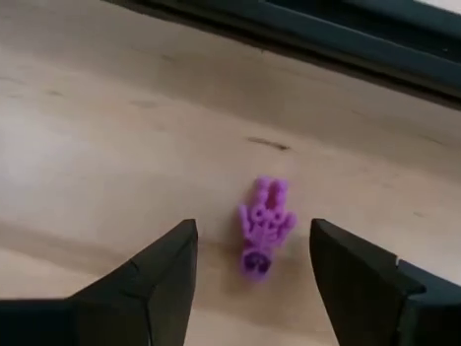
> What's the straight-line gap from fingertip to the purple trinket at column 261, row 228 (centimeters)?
0.4 cm
